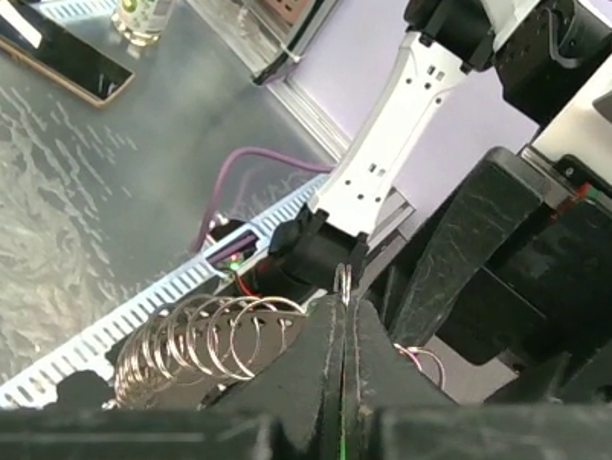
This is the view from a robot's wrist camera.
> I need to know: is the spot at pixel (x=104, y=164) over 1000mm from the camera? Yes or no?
no
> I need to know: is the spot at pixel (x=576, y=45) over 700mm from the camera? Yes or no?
no
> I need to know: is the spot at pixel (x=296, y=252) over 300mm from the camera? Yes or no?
yes
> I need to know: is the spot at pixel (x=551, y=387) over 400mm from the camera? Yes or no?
no
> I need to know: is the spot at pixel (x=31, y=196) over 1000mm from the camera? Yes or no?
no
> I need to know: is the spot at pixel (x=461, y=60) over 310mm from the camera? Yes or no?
yes
